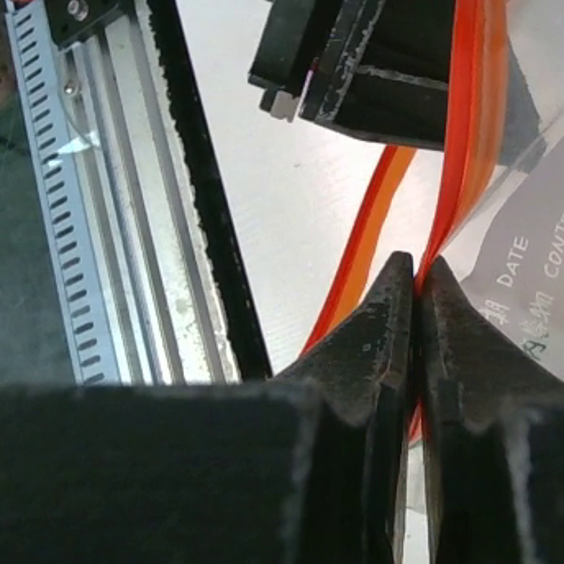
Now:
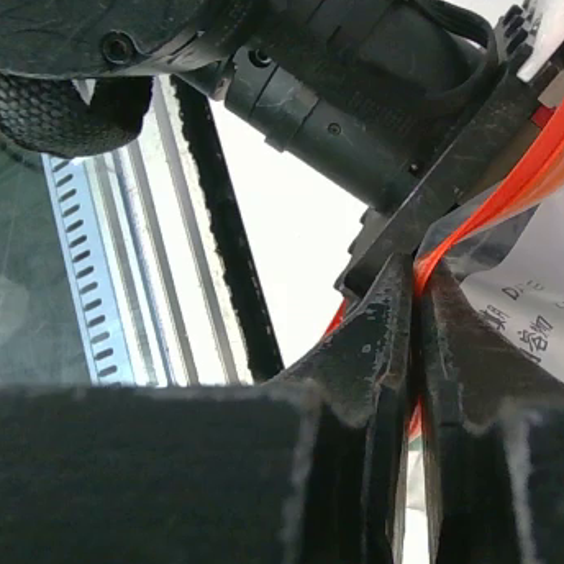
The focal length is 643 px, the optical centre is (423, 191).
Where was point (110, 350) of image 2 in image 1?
[90, 323]
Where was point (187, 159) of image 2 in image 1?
[173, 137]
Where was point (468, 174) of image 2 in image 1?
moved
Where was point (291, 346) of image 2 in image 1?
[270, 317]
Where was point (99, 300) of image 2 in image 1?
[81, 275]
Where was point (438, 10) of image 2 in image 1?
moved
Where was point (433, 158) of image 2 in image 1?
moved
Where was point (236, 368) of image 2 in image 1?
[216, 339]
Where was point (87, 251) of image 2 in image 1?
[71, 227]
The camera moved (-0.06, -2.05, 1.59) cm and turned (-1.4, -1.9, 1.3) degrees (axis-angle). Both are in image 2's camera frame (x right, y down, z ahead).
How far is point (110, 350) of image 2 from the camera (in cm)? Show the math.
Match in image 1: (90, 323)
Lens distortion: small
Without the rotation = (90, 323) rotated by (1.4, 1.9, -1.3) degrees = (121, 312)
Disparity in y = 312 - 350 = -38 px
Pixels from centre = 312 - 191 = 121 px
Depth = (focal length * move down - pixels from centre * move ahead) / disparity = (643 * (-2.05) - 121 * 1.59) / (-38) = (-1318.15 - 192.39) / (-38) = -1510.54 / (-38) = 39.8 cm
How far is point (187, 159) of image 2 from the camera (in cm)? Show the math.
Match in image 1: (173, 137)
Lens distortion: small
Without the rotation = (173, 137) rotated by (1.4, 1.9, -1.3) degrees = (195, 127)
Disparity in y = 127 - 159 = -32 px
Pixels from centre = 127 - 191 = -64 px
Depth = (focal length * move down - pixels from centre * move ahead) / disparity = (643 * (-2.05) - (-64) * 1.59) / (-32) = (-1318.15 - (-101.76)) / (-32) = -1216.39 / (-32) = 38.0 cm
